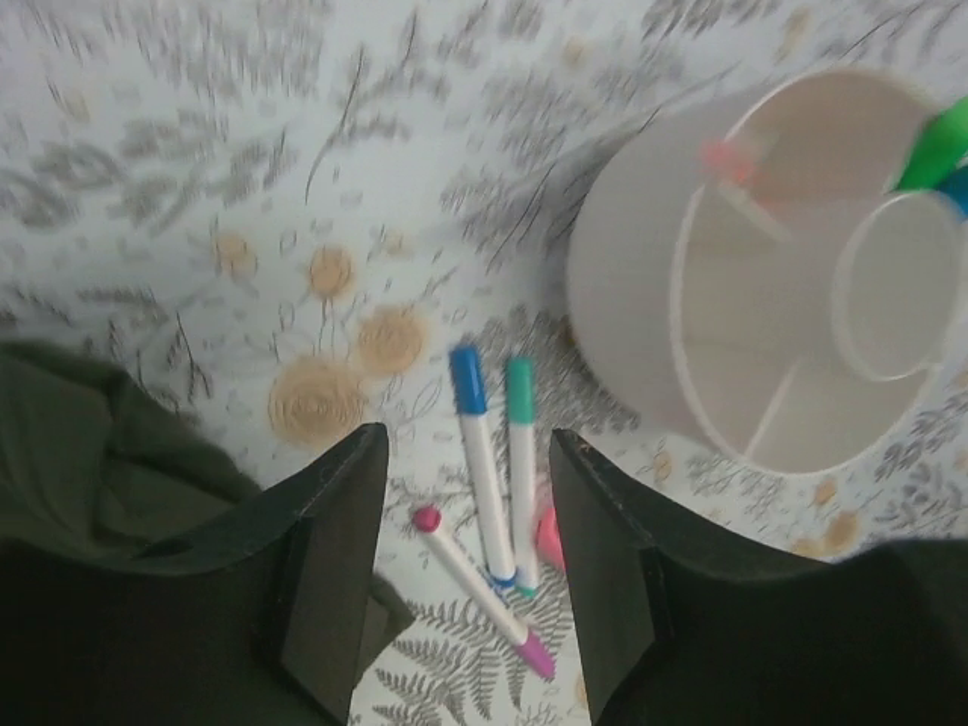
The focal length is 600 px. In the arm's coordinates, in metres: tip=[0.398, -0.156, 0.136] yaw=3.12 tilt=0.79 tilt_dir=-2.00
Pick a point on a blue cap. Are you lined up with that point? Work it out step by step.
Blue cap: pixel (465, 362)
Where the gripper would land if it went straight down: (369, 367)
Offset right in the image ≈ 0.041 m
Offset up in the image ≈ 0.001 m
Image right, in the arm's axes = (cos(yaw), sin(yaw)) = (cos(3.12), sin(3.12)) = (-1.000, 0.022)
Image up, in the arm's axes = (-sin(yaw), cos(yaw)) = (-0.022, -1.000)
Move = offset right * image right + offset up * image up = 0.041 * (-1.000, 0.022) + 0.001 * (-0.022, -1.000) = (-0.041, 0.000) m
Target = tip + move = (0.398, -0.156) + (-0.041, 0.000) = (0.357, -0.156) m
Distance to move = sqrt((-0.041)^2 + 0.000^2) = 0.041 m
Lined up (within 0.02 m)? 0.041 >= 0.02, so no
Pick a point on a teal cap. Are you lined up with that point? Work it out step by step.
Teal cap: pixel (519, 366)
Where the gripper would land if it went straight down: (369, 367)
Offset right in the image ≈ 0.067 m
Offset up in the image ≈ -0.003 m
Image right, in the arm's axes = (cos(yaw), sin(yaw)) = (cos(3.12), sin(3.12)) = (-1.000, 0.022)
Image up, in the arm's axes = (-sin(yaw), cos(yaw)) = (-0.022, -1.000)
Move = offset right * image right + offset up * image up = 0.067 * (-1.000, 0.022) + (-0.003) * (-0.022, -1.000) = (-0.067, 0.004) m
Target = tip + move = (0.398, -0.156) + (-0.067, 0.004) = (0.331, -0.152) m
Distance to move = sqrt((-0.067)^2 + 0.004^2) = 0.067 m
Lined up (within 0.02 m)? 0.067 >= 0.02, so no
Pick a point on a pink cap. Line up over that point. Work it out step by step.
Pink cap: pixel (533, 651)
Where the gripper would land if it went straight down: (369, 367)
Offset right in the image ≈ 0.080 m
Offset up in the image ≈ -0.154 m
Image right, in the arm's axes = (cos(yaw), sin(yaw)) = (cos(3.12), sin(3.12)) = (-1.000, 0.022)
Image up, in the arm's axes = (-sin(yaw), cos(yaw)) = (-0.022, -1.000)
Move = offset right * image right + offset up * image up = 0.080 * (-1.000, 0.022) + (-0.154) * (-0.022, -1.000) = (-0.077, 0.156) m
Target = tip + move = (0.398, -0.156) + (-0.077, 0.156) = (0.321, 0.000) m
Distance to move = sqrt((-0.077)^2 + 0.156^2) = 0.174 m
Already lined up (within 0.02 m)? 0.174 >= 0.02, so no
